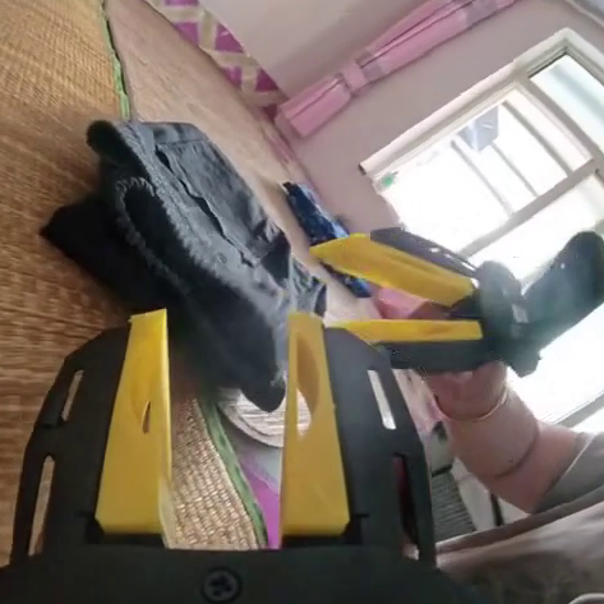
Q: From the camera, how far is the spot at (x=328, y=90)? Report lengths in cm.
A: Maybe 293.9 centimeters.
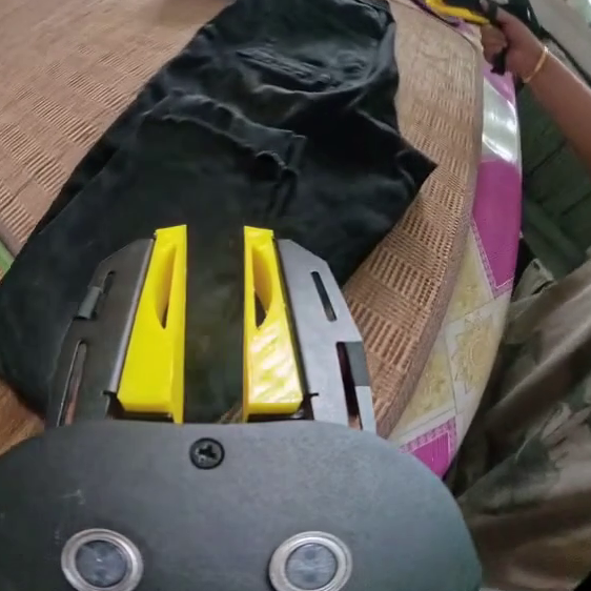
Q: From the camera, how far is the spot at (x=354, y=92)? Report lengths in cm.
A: Maybe 49.1 centimeters.
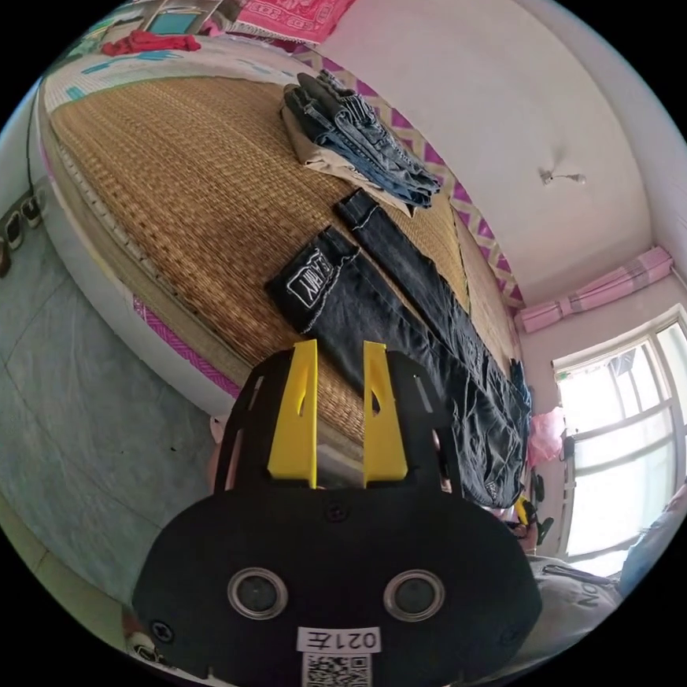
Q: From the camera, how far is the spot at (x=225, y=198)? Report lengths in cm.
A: Maybe 26.8 centimeters.
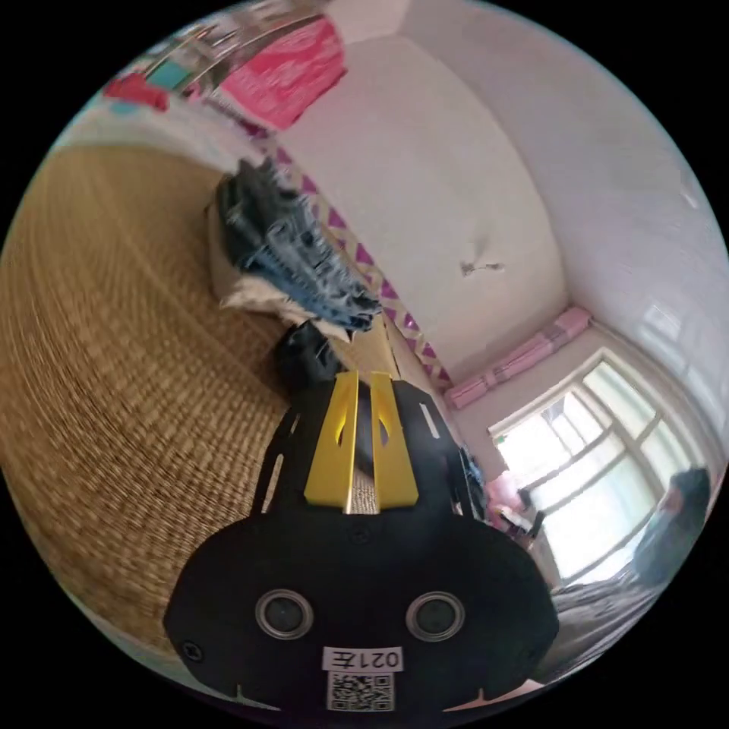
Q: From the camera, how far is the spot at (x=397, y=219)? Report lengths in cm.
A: Maybe 228.4 centimeters.
